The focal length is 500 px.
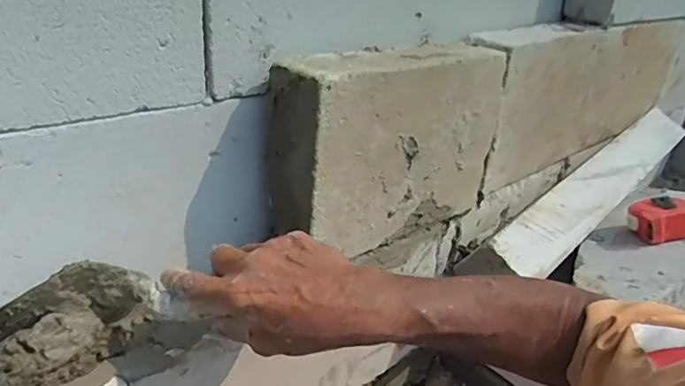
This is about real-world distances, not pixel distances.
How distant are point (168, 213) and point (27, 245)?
114 mm

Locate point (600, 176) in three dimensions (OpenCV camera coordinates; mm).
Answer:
(413, -26, 802)

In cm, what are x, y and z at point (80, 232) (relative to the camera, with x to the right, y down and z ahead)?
(-21.7, 3.3, 41.5)

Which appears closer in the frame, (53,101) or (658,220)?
(53,101)

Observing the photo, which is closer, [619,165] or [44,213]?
[44,213]

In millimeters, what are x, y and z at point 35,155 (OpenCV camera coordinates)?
(-228, -28, 373)

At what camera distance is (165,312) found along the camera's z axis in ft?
1.22

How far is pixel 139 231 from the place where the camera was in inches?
17.71

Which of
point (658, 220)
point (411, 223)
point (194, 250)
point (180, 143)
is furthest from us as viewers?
point (658, 220)

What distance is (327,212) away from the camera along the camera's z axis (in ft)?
1.56

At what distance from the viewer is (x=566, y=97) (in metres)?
0.77

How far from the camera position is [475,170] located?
63.9 cm

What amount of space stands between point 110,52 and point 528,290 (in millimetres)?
364

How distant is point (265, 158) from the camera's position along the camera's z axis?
19.74 inches

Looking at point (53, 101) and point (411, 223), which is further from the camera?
point (411, 223)

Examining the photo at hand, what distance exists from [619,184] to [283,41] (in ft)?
2.05

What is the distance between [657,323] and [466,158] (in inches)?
12.12

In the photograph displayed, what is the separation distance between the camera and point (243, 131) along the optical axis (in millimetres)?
485

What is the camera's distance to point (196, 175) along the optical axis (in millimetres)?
470

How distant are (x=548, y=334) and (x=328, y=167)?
22.2 centimetres

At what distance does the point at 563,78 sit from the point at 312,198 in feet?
1.59

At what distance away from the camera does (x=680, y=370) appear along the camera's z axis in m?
0.28

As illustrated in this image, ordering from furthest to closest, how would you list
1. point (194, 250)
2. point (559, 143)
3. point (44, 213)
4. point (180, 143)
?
point (559, 143) > point (194, 250) > point (180, 143) > point (44, 213)
